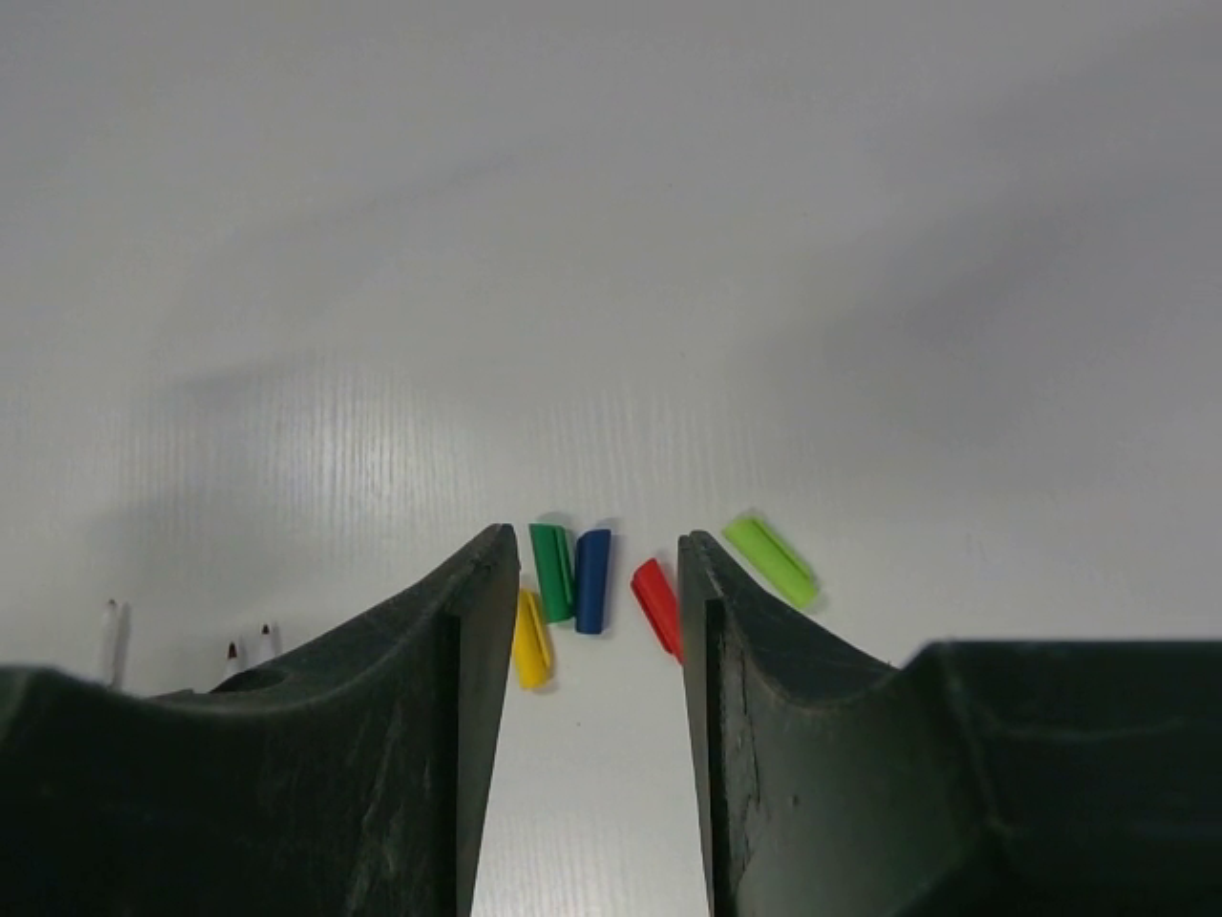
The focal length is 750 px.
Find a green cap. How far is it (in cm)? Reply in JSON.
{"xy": [548, 539], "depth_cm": 30.6}
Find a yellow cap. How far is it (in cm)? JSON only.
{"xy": [531, 650], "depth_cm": 30.1}
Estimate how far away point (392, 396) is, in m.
0.343
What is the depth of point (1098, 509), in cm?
27.4
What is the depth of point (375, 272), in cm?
35.8
